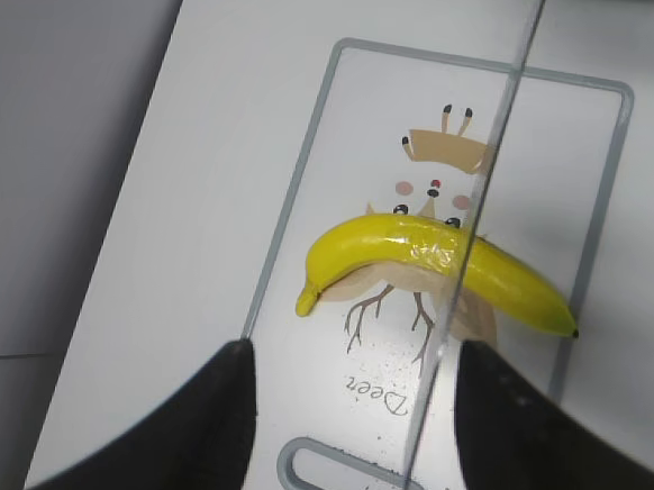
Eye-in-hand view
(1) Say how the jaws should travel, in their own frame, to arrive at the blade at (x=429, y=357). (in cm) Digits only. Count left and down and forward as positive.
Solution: -5.5, 13.9, 22.4
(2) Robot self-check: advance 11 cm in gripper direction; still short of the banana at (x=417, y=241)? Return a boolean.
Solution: True
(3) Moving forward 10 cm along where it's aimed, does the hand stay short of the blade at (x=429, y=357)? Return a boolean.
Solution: True
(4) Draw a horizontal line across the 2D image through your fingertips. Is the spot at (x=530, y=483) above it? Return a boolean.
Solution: False
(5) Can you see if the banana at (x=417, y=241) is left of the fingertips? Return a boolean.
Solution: False
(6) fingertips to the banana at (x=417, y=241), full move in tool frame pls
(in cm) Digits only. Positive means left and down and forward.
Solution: -4.3, 5.6, 23.3
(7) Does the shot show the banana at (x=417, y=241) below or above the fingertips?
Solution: Above
